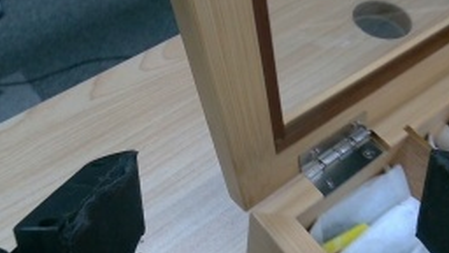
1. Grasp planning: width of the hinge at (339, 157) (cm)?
1.8 cm.
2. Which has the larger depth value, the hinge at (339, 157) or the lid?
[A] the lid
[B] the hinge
[A]
